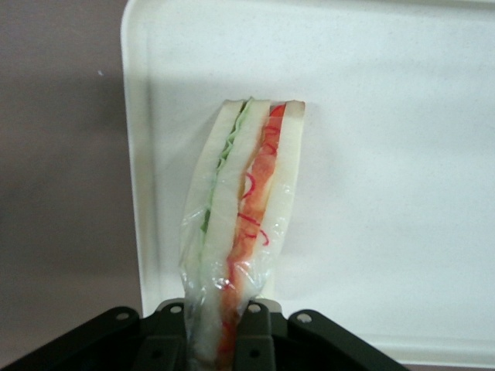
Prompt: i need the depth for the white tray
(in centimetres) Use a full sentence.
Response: From the viewpoint of this photo, the white tray is 22.2 centimetres away.

